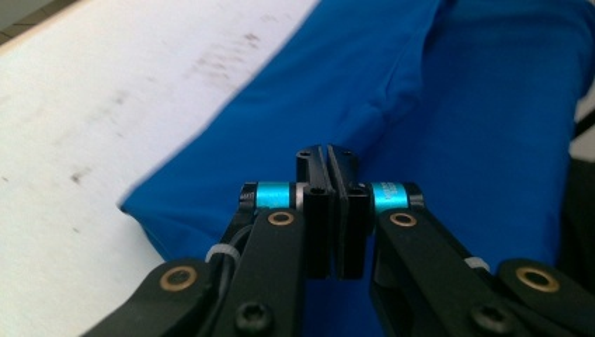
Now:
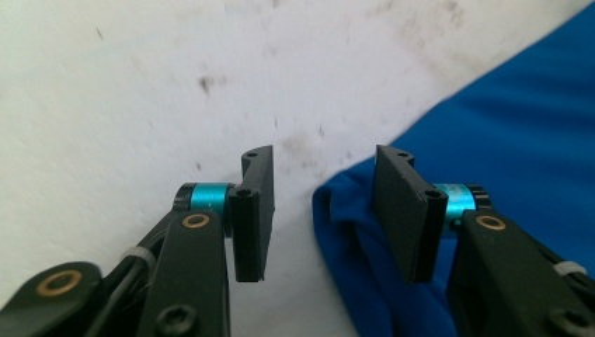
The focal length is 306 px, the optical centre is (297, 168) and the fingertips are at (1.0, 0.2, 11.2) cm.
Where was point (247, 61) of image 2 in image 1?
[103, 149]
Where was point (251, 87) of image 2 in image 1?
[107, 165]
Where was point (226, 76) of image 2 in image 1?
[90, 166]
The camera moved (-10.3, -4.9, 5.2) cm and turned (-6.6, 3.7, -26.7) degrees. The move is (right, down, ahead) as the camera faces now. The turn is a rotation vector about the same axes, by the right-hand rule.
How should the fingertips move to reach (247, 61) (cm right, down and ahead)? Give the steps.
In image 1: (103, 149)
Lens distortion: small
Corrected for the turn = (103, 149) rotated by (6.6, -3.7, 26.7) degrees = (108, 16)
Parallax in x = 108 − 247 = -139 px
Pixels from centre = 108 − 297 = -189 px
Depth = (focal length × move right − pixels from centre × move ahead) ÷ parallax = (306 × (-10.3) − (-189) × 5.2) ÷ (-139) = (-3151.8 − (-982.8)) ÷ (-139) = -2169 ÷ (-139) = 15.6 cm
Right of the camera = (x − centre x) × depth ÷ focal length = (247 − 297) × 15.6 ÷ 306 = -2.5 cm
Down from the camera = (y − centre y) × depth ÷ focal length = (61 − 168) × 15.6 ÷ 306 = -5.5 cm
From the fingertips = (right, down, depth) − fingertips = (-2.5, -5.5, 15.6) − (1.0, 0.2, 11.2) = (-3.5, -5.7, 4.4) cm
Would closing now pinch that exact spot? no
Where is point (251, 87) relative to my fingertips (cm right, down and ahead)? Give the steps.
In image 1: (107, 165)
Lens distortion: small
Corrected for the turn = (107, 165) rotated by (6.6, -3.7, 26.7) degrees = (106, 34)
Parallax in x = 106 − 251 = -145 px
Pixels from centre = 106 − 297 = -191 px
Depth = (focal length × move right − pixels from centre × move ahead) ÷ parallax = (306 × (-10.3) − (-191) × 5.2) ÷ (-145) = (-3151.8 − (-993.2)) ÷ (-145) = -2158.6 ÷ (-145) = 14.9 cm
Right of the camera = (x − centre x) × depth ÷ focal length = (251 − 297) × 14.9 ÷ 306 = -2.2 cm
Down from the camera = (y − centre y) × depth ÷ focal length = (87 − 168) × 14.9 ÷ 306 = -3.9 cm
From the fingertips = (right, down, depth) − fingertips = (-2.2, -3.9, 14.9) − (1.0, 0.2, 11.2) = (-3.2, -4.1, 3.7) cm
Would closing now pinch that exact spot? no
